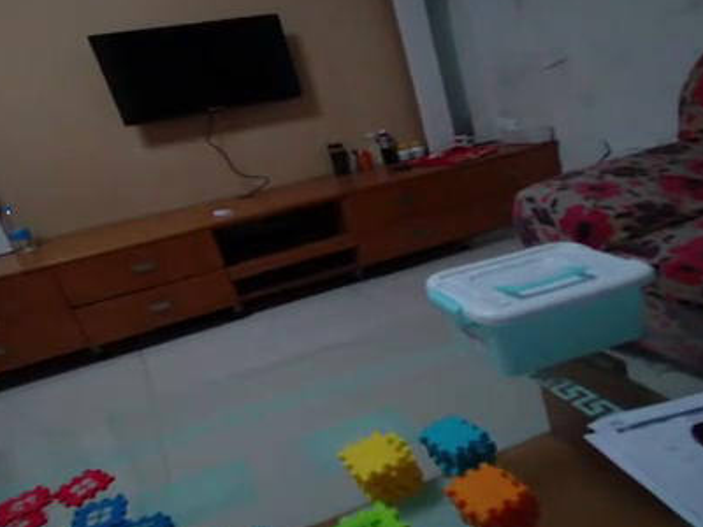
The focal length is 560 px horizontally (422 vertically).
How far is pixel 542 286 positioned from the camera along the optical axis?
708mm

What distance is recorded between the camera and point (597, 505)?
0.820 meters

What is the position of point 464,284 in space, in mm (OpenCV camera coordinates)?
(148, 33, 755)

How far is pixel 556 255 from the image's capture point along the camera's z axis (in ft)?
2.559

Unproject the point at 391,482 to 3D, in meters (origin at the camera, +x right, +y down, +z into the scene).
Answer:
(0.034, 0.255, 0.526)

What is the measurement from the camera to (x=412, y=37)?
2408 millimetres

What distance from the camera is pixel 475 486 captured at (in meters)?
0.489

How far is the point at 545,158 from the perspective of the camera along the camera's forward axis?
252.3cm

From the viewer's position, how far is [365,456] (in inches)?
20.85

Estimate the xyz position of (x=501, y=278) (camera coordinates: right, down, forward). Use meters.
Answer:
(0.195, 0.023, 0.746)

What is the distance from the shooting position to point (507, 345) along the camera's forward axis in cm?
67.9

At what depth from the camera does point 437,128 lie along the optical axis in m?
2.692
